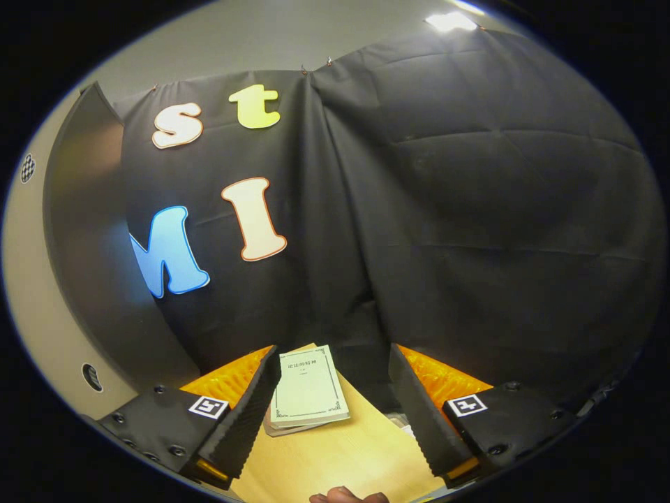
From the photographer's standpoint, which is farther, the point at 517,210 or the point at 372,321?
the point at 372,321

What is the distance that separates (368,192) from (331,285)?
398 mm

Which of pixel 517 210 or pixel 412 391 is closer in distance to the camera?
pixel 412 391

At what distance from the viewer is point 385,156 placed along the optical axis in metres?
0.639

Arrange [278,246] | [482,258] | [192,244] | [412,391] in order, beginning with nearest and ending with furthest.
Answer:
1. [412,391]
2. [482,258]
3. [192,244]
4. [278,246]

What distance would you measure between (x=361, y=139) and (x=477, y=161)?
398 millimetres

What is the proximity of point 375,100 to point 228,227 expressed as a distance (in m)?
0.709

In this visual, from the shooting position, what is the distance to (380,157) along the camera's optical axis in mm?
652

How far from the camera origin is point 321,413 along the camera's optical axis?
0.346m

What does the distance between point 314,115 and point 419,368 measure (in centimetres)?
96.8

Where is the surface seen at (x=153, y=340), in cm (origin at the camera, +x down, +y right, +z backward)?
(22.3, -40.6, -33.6)

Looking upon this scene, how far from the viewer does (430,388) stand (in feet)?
0.272

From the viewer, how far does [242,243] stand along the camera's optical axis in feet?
2.331

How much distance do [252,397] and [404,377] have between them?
84 millimetres

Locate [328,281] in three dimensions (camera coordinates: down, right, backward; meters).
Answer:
(0.127, -0.024, -0.812)

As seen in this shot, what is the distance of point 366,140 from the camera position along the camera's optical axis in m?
0.668

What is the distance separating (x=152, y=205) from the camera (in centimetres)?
51.8

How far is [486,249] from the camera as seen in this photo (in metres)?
0.504

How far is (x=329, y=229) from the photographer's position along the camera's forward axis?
0.786 metres

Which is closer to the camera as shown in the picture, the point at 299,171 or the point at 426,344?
the point at 426,344

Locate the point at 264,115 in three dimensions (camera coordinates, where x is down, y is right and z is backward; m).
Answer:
(-0.636, -0.285, -0.724)

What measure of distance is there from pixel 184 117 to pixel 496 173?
1.042 m

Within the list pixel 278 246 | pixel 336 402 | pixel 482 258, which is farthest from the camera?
pixel 278 246
